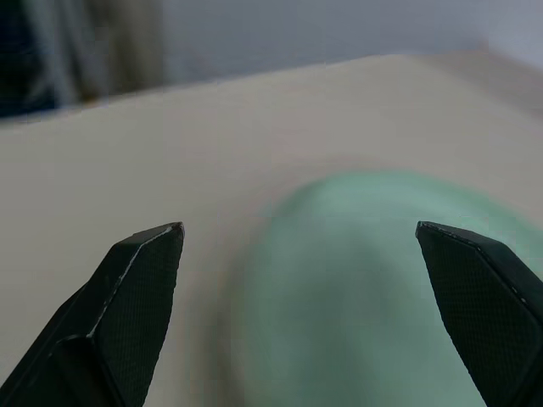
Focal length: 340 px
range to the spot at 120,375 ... 6.2 cm.
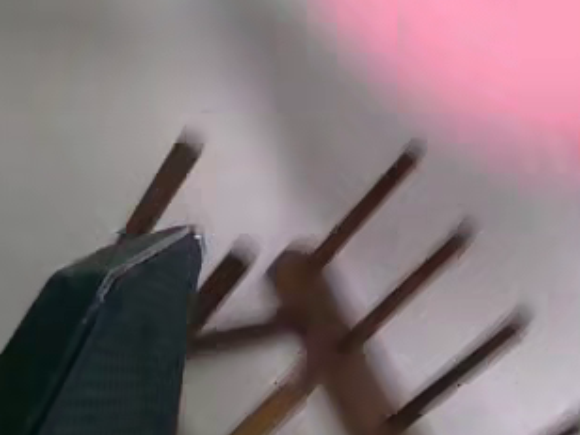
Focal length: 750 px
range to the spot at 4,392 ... 6.7 cm.
